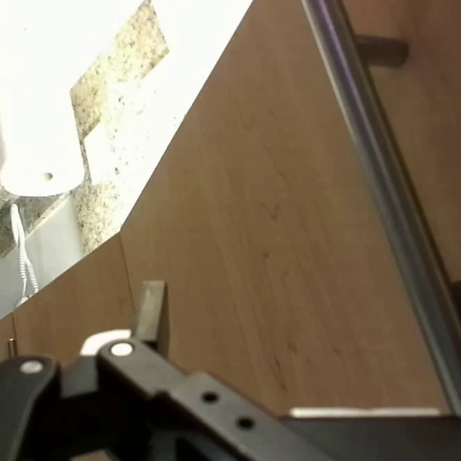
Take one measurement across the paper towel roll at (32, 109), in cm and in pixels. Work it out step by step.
Physical span ≈ 32.4 cm
Edges: (22, 33), (45, 195)
Span in pixels = √((45 − 22)² + (195 − 33)²) = 164 px
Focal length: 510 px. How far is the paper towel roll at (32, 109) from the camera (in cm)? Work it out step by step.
Depth = focal length × physical span ÷ span in pixels = 510 × 32.4 ÷ 164 = 100.8 cm
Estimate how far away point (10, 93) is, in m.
0.983
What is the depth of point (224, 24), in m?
0.770
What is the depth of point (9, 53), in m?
1.006
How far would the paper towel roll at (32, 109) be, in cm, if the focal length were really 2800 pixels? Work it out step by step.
Depth = focal length × physical span ÷ span in pixels = 2800 × 32.4 ÷ 164 = 553.2 cm
